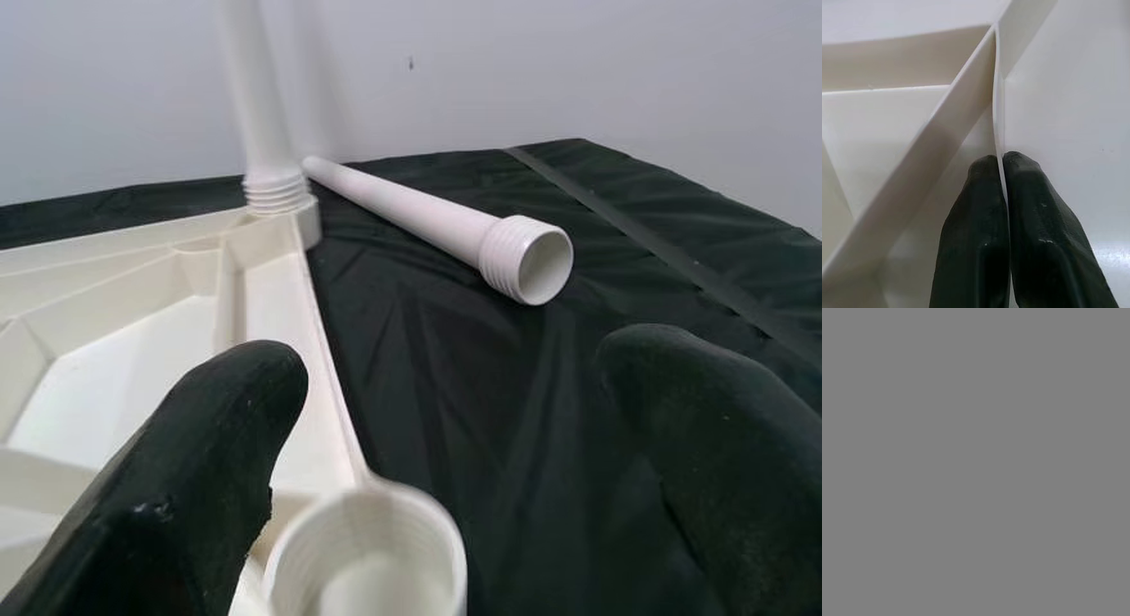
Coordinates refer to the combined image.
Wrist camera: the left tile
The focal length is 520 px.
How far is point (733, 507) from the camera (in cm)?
6.8
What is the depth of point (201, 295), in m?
0.38
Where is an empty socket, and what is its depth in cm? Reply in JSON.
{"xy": [366, 558], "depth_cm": 18.5}
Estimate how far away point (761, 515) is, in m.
0.06
